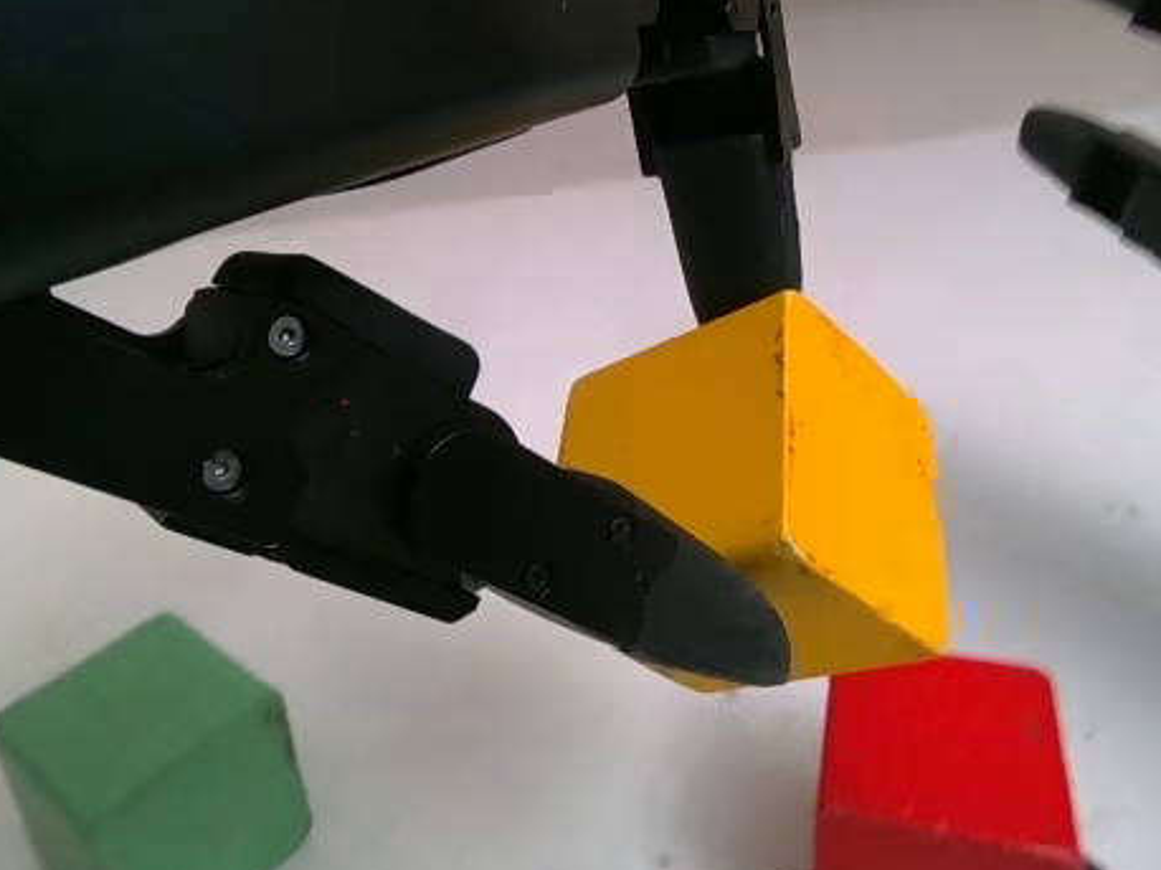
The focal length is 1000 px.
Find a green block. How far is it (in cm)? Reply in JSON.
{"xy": [153, 769], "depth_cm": 19.2}
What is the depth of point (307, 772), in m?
0.24
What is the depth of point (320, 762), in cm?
24.3
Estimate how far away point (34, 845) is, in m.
0.22
